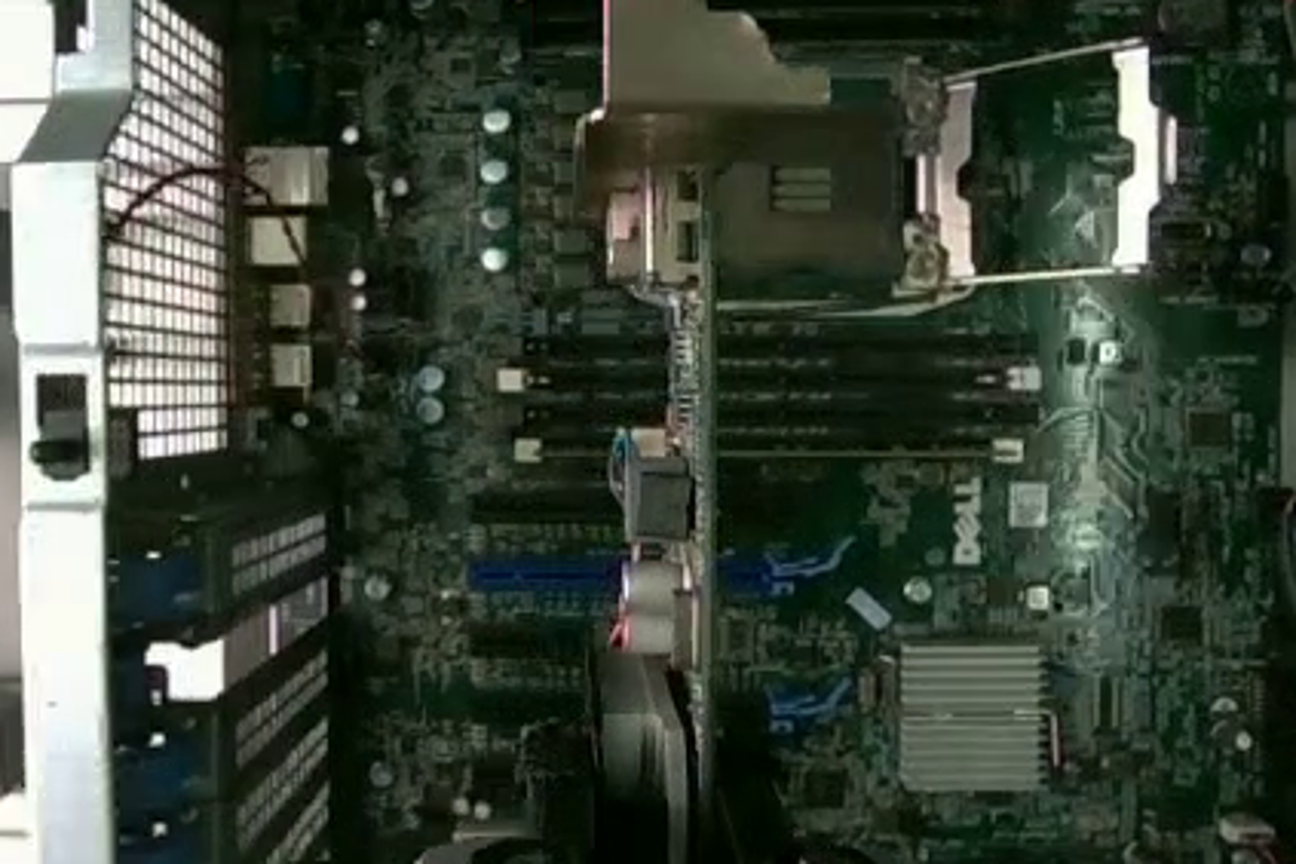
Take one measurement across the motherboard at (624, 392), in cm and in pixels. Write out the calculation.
Real span: about 30.0 cm
Endpoints: (265, 392), (1276, 392)
Apparent span = 1276 - 265 = 1011 px
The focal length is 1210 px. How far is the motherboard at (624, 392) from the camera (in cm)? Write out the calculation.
Depth = focal length * real span / apparent span = 1210 * 30.0 / 1011 = 35.9 cm
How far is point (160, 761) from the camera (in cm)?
25.7
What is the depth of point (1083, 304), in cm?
35.8
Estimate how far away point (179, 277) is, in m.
0.300
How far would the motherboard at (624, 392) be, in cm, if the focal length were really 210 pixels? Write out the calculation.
Depth = focal length * real span / apparent span = 210 * 30.0 / 1011 = 6.2 cm
